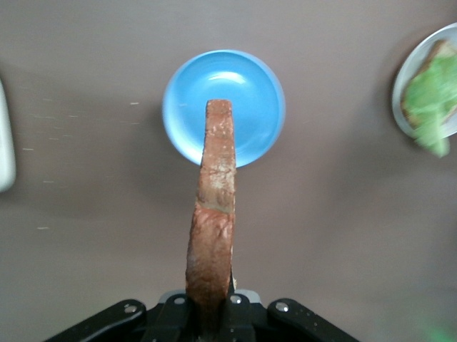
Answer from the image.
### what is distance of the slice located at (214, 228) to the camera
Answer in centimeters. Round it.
Approximately 11cm

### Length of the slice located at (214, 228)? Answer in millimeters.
Approximately 117mm

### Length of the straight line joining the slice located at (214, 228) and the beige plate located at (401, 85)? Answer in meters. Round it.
Approximately 0.53m

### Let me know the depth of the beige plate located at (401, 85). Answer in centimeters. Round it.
Approximately 49cm

